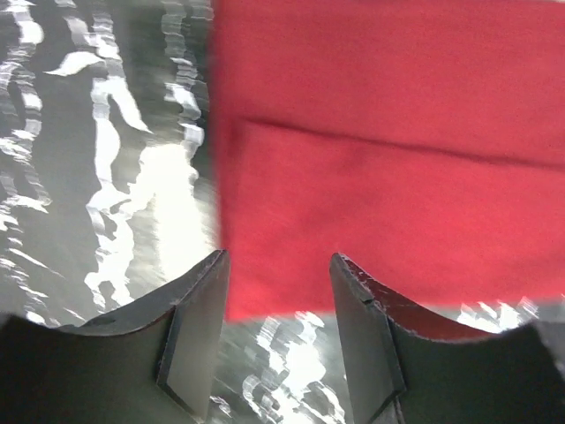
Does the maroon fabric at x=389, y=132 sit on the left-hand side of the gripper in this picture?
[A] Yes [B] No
B
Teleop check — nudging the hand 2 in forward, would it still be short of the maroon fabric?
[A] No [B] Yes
B
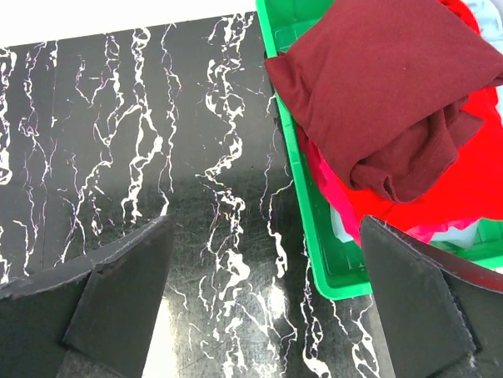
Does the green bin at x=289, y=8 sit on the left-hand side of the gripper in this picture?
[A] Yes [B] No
B
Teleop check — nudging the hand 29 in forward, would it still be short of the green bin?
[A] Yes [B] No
B
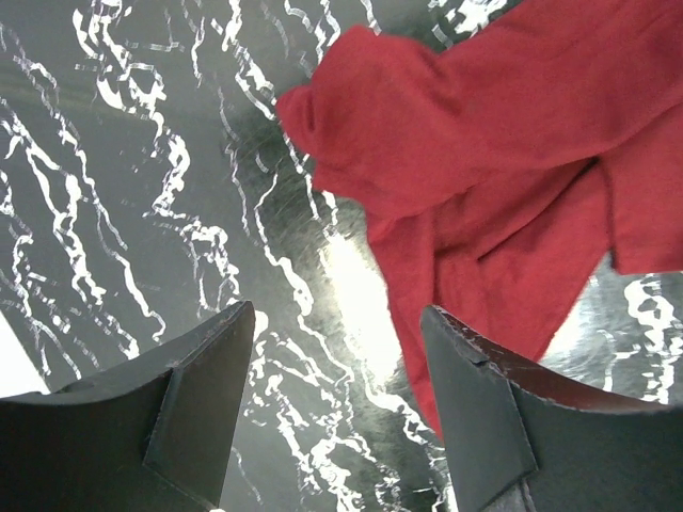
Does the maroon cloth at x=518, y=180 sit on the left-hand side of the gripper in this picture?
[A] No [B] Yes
A
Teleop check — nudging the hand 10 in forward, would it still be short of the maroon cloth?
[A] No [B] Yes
A
